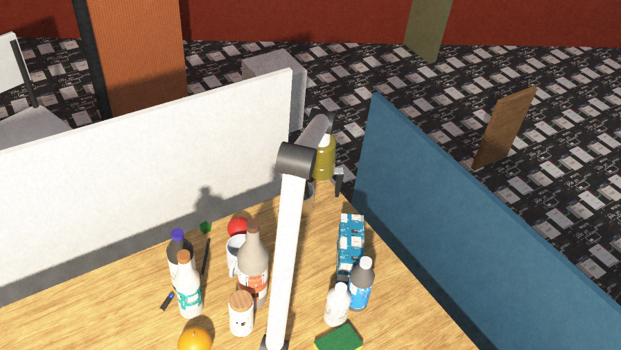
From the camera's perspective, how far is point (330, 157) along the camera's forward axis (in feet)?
4.363

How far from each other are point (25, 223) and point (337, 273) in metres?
0.916

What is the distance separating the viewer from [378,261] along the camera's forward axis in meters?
1.540

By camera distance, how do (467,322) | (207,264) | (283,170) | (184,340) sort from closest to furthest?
(283,170) < (184,340) < (207,264) < (467,322)

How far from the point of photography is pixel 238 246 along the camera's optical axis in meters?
1.508

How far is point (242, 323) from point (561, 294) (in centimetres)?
76.1

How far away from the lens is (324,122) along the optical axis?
3.842ft

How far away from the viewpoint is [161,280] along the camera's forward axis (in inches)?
56.68

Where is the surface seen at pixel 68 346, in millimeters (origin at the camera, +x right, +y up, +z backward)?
(-583, -413, -1288)

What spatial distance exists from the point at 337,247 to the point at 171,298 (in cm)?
47.9

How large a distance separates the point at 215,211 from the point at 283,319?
0.945m

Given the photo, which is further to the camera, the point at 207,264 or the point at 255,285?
the point at 207,264

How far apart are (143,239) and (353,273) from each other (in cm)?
87.3

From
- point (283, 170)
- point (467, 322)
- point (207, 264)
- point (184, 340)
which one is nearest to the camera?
point (283, 170)

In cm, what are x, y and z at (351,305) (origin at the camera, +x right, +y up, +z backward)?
(10.7, -34.3, -140.6)

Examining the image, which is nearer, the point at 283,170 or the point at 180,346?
the point at 283,170

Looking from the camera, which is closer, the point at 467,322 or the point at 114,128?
the point at 114,128

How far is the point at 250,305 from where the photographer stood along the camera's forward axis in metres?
1.261

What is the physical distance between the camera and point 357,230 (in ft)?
4.869

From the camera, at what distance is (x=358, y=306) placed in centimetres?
139.8

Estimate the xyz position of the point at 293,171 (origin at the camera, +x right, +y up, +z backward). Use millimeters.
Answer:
(-28, 6, -874)

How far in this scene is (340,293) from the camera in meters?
1.295

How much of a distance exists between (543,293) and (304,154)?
2.621 feet
